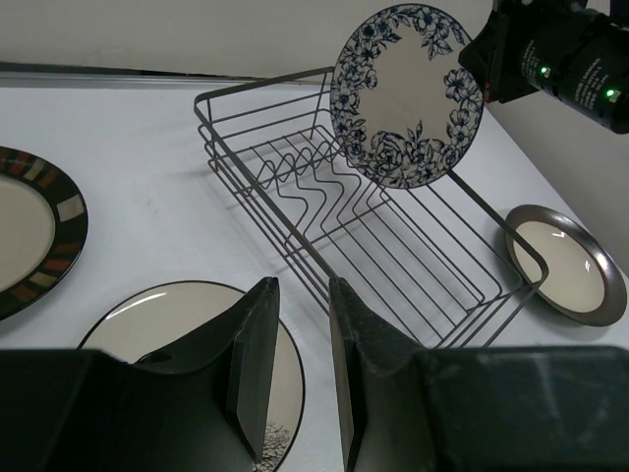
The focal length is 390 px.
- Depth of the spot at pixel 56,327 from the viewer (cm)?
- 35.8 centimetres.
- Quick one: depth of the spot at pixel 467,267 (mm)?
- 567 millimetres.
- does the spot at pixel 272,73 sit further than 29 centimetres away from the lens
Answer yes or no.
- Yes.
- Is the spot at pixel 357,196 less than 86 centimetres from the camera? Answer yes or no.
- Yes.
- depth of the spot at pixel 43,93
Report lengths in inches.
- 20.1 inches.
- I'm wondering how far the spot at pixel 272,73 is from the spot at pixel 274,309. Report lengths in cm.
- 64.8 centimetres.
